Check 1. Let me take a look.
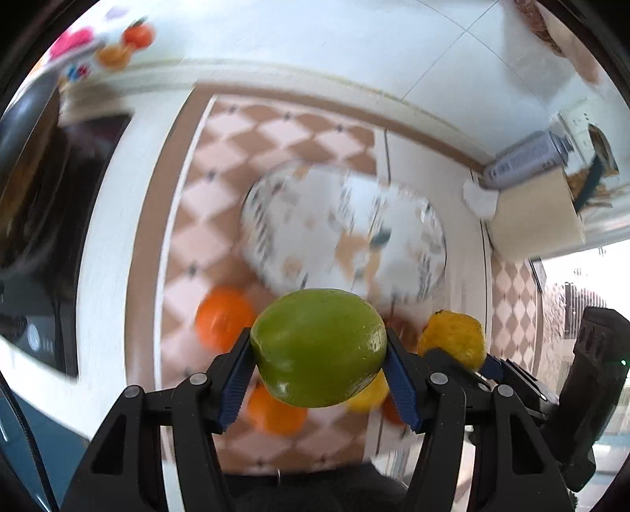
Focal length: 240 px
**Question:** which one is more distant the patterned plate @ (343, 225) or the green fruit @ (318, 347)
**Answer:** the patterned plate

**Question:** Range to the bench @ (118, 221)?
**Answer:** 22.6 cm

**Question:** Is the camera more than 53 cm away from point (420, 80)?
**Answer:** no

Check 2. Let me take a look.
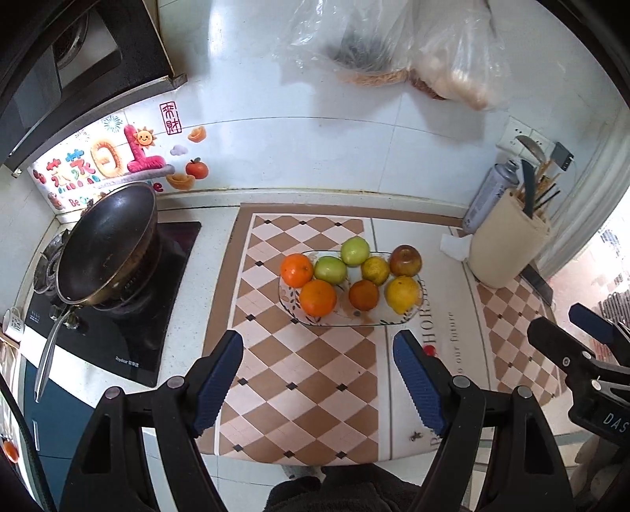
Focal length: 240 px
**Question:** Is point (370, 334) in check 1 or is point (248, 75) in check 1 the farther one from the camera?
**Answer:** point (248, 75) in check 1

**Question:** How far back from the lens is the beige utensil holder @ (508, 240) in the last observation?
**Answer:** 38.0 cm

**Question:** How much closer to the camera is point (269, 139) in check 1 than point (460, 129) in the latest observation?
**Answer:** 9.1 cm

